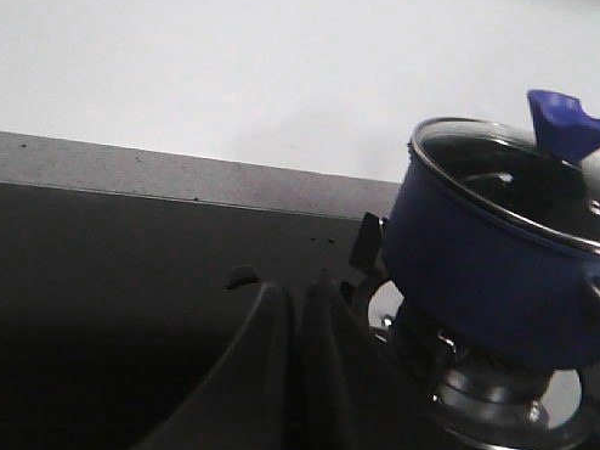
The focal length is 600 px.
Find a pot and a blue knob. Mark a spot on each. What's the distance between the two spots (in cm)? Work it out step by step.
Pot: pixel (507, 254), depth ≈ 31.5 cm
Blue knob: pixel (573, 123), depth ≈ 33.2 cm
Difference across the image ≈ 8.1 cm
Depth difference = 33.2 - 31.5 = 1.7 cm
Total distance = √(difference across the image² + depth difference²) = √(8.1² + 1.7²) = 8.3 cm
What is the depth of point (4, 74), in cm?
52.9
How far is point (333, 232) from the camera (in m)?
0.53
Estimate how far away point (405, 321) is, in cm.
40.0
